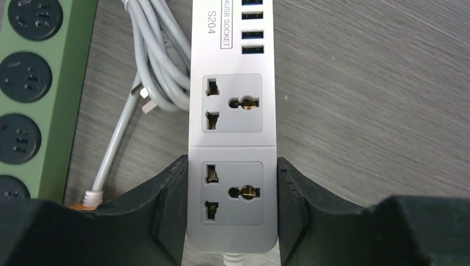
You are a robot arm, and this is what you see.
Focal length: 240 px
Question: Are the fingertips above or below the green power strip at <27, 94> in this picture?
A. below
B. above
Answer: A

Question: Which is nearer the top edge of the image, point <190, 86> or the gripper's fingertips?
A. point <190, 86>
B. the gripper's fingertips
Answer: A

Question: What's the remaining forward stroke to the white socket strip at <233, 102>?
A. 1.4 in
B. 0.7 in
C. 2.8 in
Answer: B

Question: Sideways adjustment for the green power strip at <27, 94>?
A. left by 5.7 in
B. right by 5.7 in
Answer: A

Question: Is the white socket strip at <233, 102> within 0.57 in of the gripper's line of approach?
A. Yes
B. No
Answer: B

